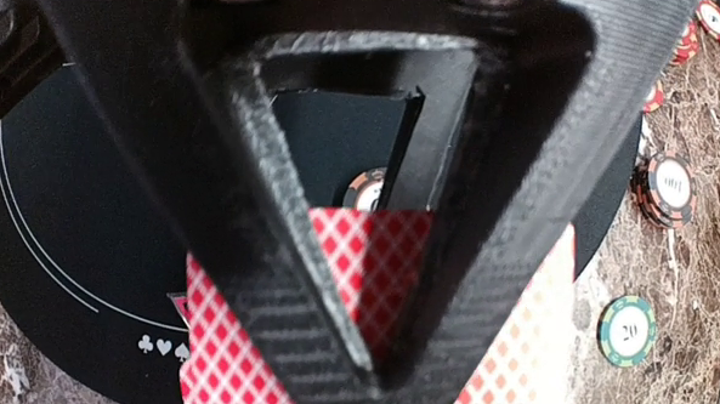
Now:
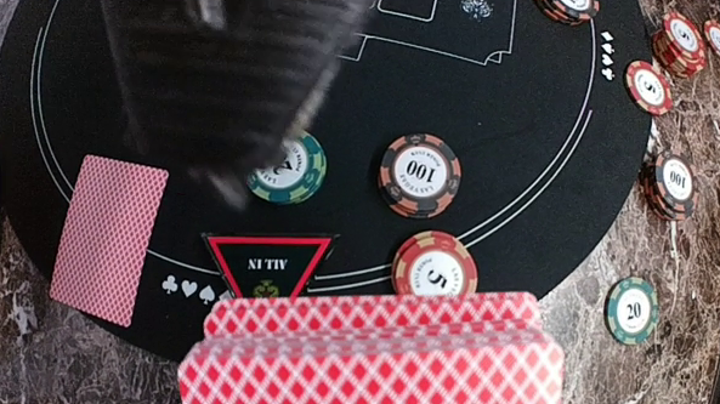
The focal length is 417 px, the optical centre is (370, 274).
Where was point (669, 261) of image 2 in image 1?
[667, 272]
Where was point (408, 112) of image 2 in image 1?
[370, 141]
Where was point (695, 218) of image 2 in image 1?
[694, 222]
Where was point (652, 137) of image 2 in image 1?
[644, 137]
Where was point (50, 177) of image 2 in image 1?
[22, 242]
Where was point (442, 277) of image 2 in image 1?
hidden
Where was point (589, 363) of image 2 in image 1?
[583, 390]
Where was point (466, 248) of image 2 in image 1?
hidden
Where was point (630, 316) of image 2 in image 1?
[626, 337]
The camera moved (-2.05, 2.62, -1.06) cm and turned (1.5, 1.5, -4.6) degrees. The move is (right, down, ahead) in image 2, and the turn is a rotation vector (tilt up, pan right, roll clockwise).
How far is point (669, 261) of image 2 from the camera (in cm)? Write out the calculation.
Match in image 1: (667, 272)
Lens distortion: too large to triangulate
Depth by eye ≈ 21.6 cm
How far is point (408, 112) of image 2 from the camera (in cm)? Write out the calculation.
Match in image 1: (370, 141)
Lens distortion: too large to triangulate
Depth by eye ≈ 21.0 cm
